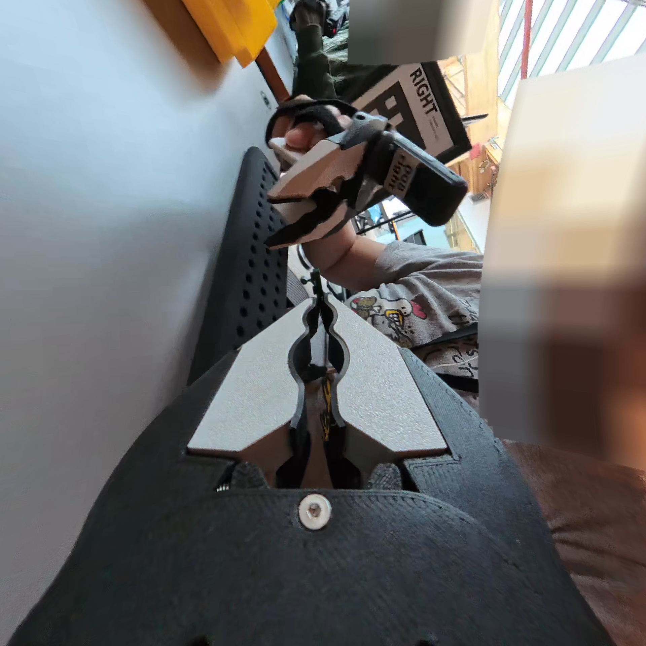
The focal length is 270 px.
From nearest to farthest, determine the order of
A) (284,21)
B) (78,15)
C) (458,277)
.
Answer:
1. (78,15)
2. (458,277)
3. (284,21)

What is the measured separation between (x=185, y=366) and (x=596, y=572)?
374 mm

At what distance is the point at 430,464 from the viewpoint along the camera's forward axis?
62 millimetres

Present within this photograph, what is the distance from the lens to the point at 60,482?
0.409 feet

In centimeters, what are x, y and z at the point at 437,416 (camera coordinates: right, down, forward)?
(3.1, 2.5, 7.2)

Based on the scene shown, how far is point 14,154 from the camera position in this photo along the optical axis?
0.480 ft

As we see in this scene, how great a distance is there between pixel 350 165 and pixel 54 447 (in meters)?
0.250

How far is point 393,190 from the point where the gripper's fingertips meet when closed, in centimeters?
18.9

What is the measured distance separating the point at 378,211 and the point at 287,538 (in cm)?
344.2

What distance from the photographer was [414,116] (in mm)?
544

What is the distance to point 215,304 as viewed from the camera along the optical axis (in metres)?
0.236

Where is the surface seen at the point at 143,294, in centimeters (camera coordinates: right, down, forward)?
(-12.6, -2.0, 19.0)

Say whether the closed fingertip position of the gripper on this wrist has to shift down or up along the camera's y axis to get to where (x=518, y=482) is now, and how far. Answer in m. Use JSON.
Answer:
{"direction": "down", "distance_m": 0.048}

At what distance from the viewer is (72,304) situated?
150mm

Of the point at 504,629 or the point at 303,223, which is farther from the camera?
the point at 303,223

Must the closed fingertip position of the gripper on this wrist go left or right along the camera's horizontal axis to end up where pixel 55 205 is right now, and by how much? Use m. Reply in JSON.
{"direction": "left", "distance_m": 0.154}

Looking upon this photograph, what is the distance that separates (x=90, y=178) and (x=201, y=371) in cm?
14.9

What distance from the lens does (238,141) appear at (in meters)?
0.392

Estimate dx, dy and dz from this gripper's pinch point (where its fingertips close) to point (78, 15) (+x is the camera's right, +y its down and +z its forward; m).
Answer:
(-0.189, -0.224, 0.057)

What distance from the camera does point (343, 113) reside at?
0.240 meters

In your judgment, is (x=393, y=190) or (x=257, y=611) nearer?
(x=257, y=611)

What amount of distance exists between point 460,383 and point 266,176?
0.380 meters

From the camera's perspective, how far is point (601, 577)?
0.223 meters

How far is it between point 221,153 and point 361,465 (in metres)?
0.394

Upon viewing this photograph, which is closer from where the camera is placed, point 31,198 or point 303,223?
point 31,198

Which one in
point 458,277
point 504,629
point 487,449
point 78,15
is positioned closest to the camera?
point 504,629

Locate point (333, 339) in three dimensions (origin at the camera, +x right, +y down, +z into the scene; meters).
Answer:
(0.004, 0.006, 0.102)
